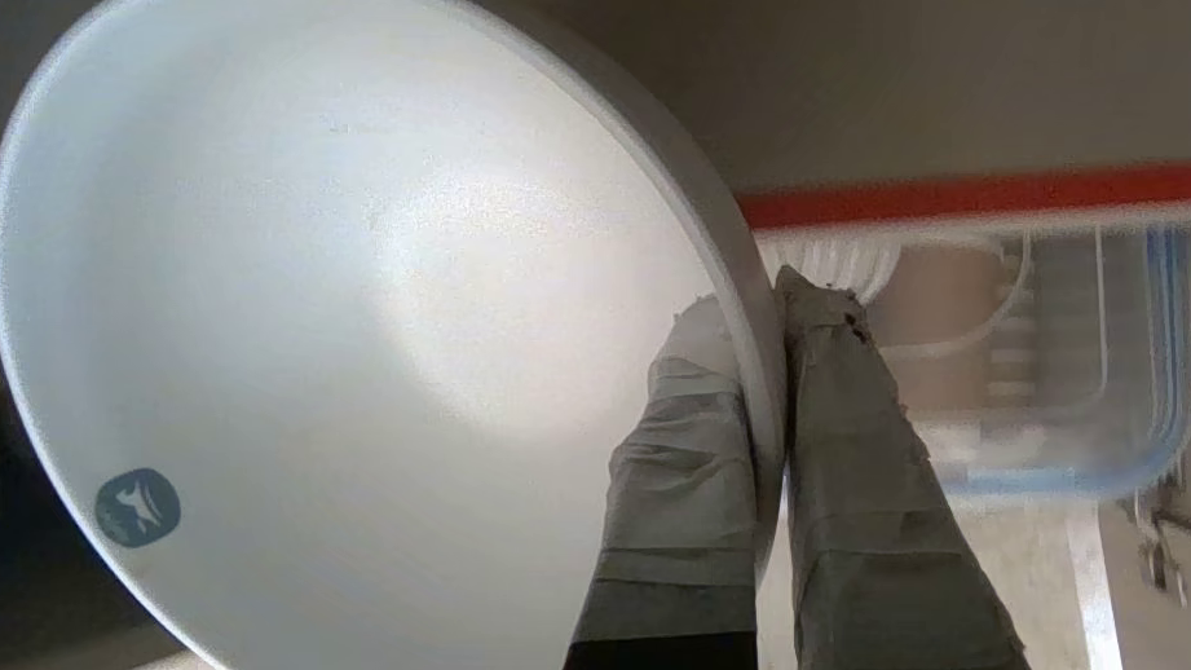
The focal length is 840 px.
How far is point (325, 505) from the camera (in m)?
0.157
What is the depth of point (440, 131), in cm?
14.3
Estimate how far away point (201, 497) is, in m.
0.145
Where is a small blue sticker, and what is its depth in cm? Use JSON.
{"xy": [137, 502], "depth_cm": 13.9}
